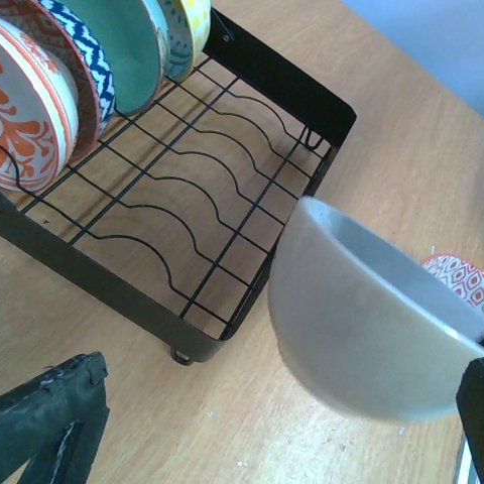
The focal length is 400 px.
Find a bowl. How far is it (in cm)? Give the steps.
Location: (17, 100)
Edges: (19, 30), (19, 182)
Apparent span = 182 - 30 = 152 px
Actual span: about 10.0 cm
Distance = focal length * actual span / apparent span = 400 * 10.0 / 152 = 26.3 cm
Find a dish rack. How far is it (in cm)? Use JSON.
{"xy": [163, 224], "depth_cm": 32.4}
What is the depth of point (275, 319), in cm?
16.2
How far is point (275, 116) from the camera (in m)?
0.437
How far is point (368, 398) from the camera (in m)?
0.144
